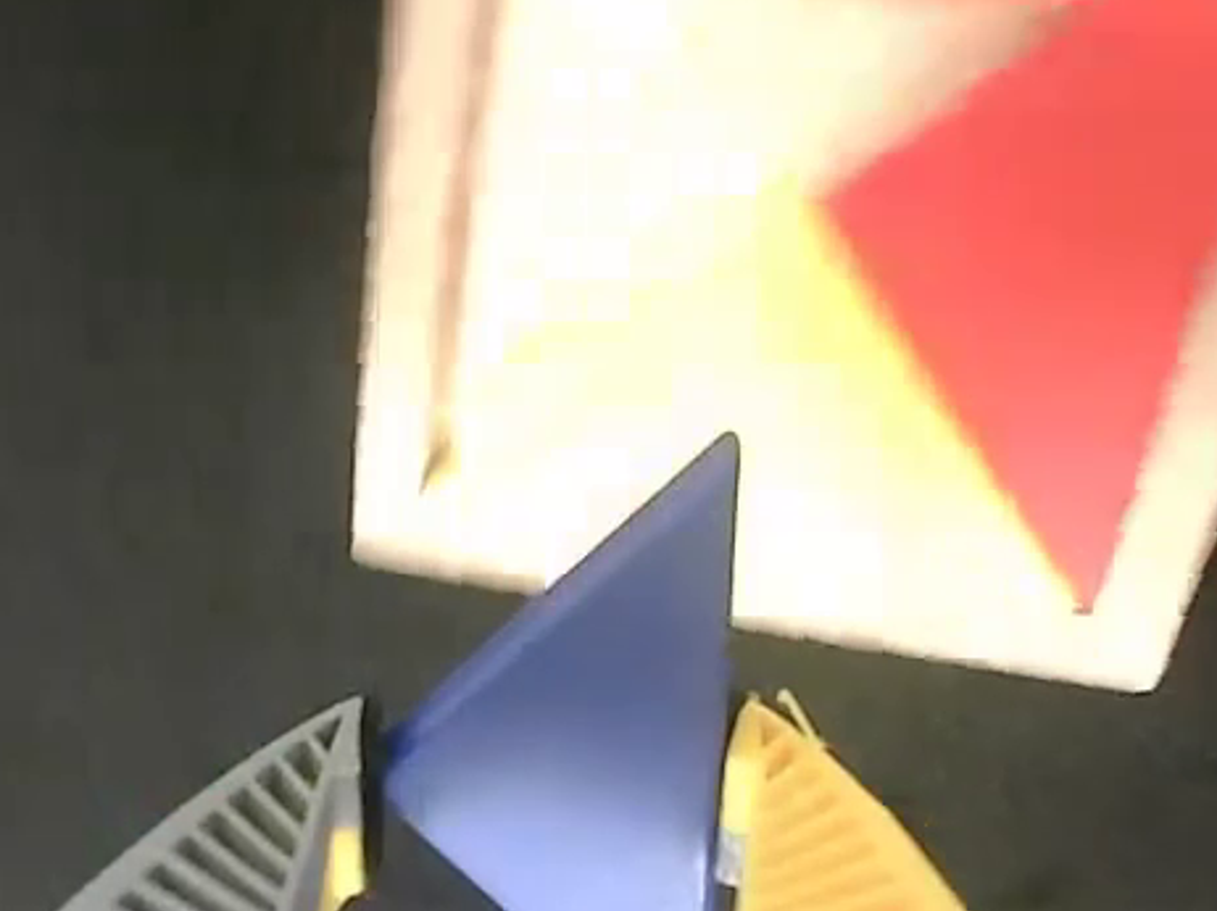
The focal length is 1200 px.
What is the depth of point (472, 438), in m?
0.186
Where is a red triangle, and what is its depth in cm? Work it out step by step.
Position in the image: (1039, 238)
Opposite edges: (879, 160), (1201, 274)
Span in pixels = √((1201 - 879)² + (274 - 160)²) = 342 px
Real span ≈ 4.2 cm
Depth = focal length × real span / span in pixels = 1200 × 4.2 / 342 = 14.7 cm
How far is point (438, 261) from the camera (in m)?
0.178
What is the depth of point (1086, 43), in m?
0.146
